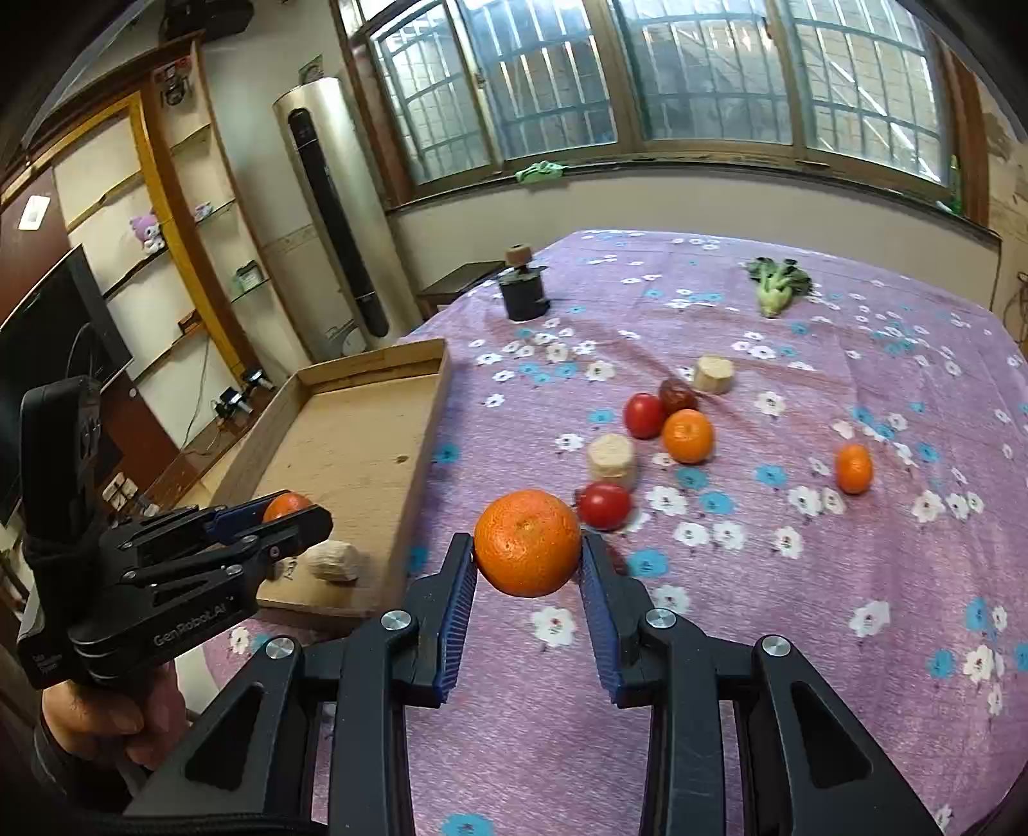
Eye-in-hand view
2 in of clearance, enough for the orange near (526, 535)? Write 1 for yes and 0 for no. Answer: 1
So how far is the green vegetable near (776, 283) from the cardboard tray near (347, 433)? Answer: I'd say 52.2 cm.
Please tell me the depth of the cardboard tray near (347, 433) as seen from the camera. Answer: The cardboard tray near (347, 433) sits about 37.0 cm away.
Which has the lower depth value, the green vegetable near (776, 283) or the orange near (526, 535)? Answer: That would be the orange.
